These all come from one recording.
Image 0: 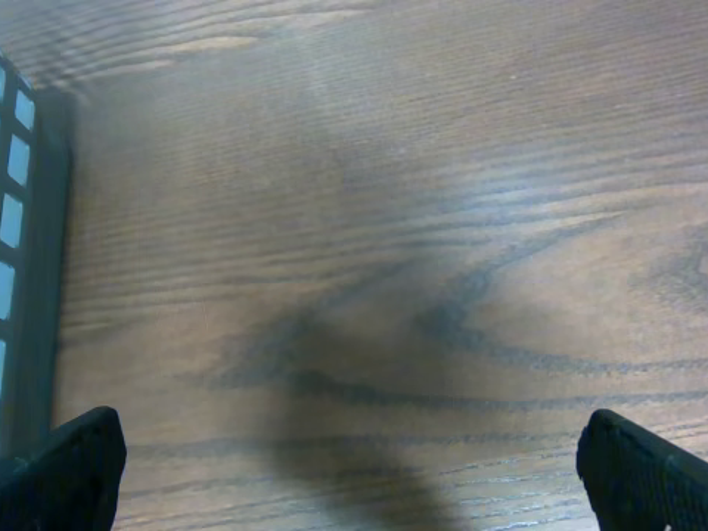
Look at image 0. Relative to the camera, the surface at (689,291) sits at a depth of 8.7 inches.
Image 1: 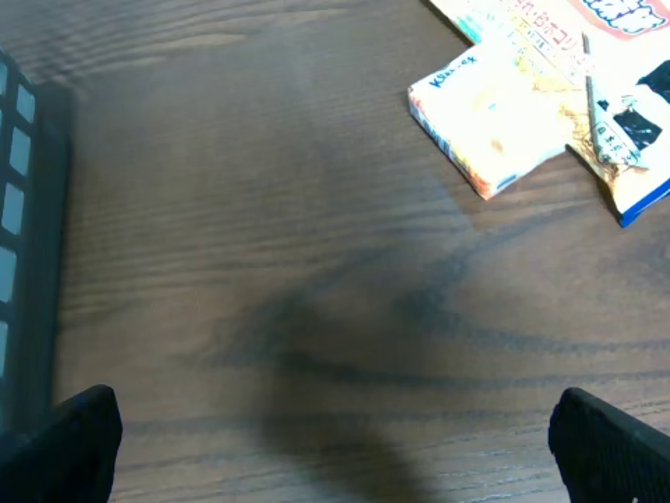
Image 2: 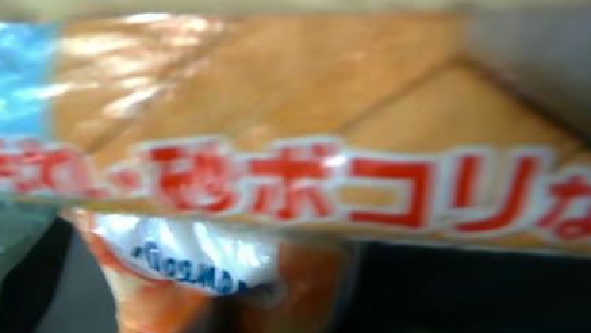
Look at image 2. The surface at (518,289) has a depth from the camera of 3.9 inches.
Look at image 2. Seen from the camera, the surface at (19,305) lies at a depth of 5.3 inches.
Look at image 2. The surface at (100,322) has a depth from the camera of 5.0 inches.
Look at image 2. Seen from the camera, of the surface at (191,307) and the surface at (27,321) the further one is the surface at (27,321).
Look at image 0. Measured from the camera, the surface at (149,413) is 9.4 inches away.
